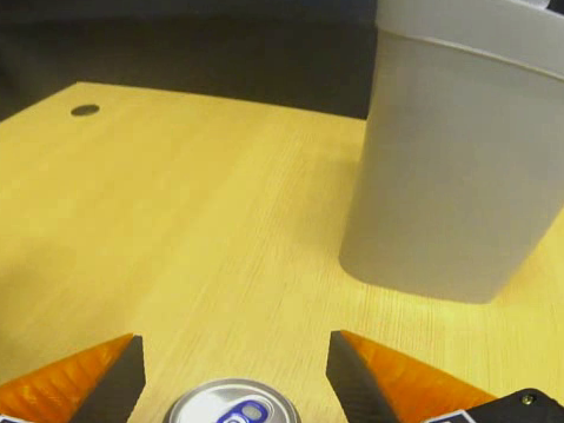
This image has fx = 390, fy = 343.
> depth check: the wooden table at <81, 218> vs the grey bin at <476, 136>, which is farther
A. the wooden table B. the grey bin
A
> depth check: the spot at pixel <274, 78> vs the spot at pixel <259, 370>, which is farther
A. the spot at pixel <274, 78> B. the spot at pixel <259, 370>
A
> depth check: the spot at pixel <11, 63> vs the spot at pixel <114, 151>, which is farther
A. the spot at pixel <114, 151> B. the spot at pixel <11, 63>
B
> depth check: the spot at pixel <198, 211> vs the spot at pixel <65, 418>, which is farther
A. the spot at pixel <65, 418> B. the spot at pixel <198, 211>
B
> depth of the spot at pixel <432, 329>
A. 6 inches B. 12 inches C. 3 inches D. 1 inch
B
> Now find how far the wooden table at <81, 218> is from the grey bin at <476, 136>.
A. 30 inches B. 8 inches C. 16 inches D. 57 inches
C
